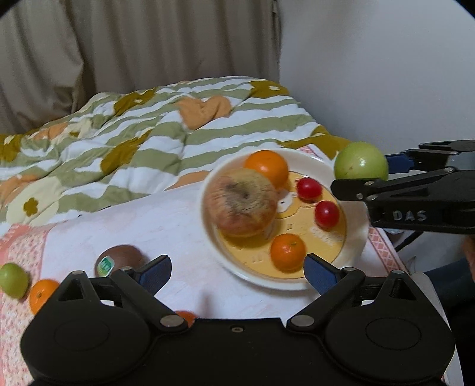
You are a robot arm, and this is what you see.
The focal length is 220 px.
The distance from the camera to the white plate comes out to 22.6 centimeters.
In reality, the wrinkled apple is 6.9 centimeters wide.
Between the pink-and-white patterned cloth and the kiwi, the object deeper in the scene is the pink-and-white patterned cloth.
